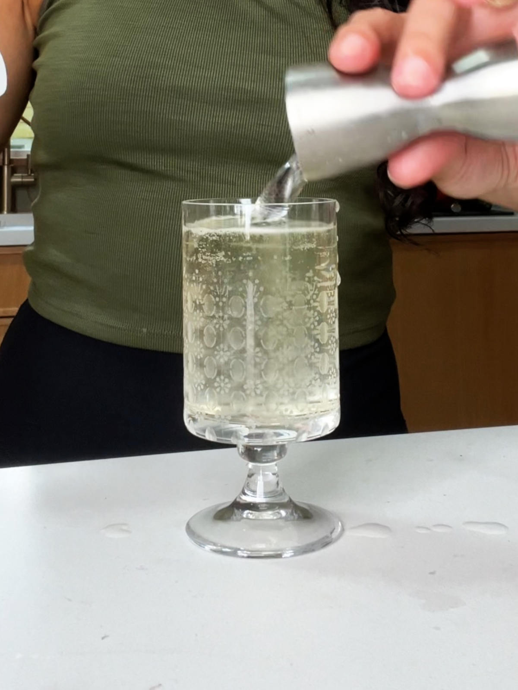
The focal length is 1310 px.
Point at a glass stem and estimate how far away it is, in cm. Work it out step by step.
Location: (263, 475)
Opposite edges: (262, 446), (263, 509)
Span in pixels = sqrt((263 - 262)^2 + (509 - 446)^2) = 63 px
Actual span: about 2.7 cm
Distance = focal length * actual span / span in pixels = 1310 * 2.7 / 63 = 56.1 cm
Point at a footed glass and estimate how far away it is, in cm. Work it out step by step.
Location: (260, 359)
Opposite edges: (262, 207), (262, 555)
Span in pixels = 555 - 207 = 348 px
Actual span: about 14.0 cm
Distance = focal length * actual span / span in pixels = 1310 * 14.0 / 348 = 52.7 cm
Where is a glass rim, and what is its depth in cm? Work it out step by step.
Location: (252, 202)
Opposite edges: (181, 202), (336, 202)
Span in pixels = 336 - 181 = 155 px
Actual span: about 6.2 cm
Distance = focal length * actual span / span in pixels = 1310 * 6.2 / 155 = 52.4 cm
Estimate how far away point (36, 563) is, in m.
0.510
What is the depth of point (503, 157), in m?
0.558
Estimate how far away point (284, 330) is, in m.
0.518
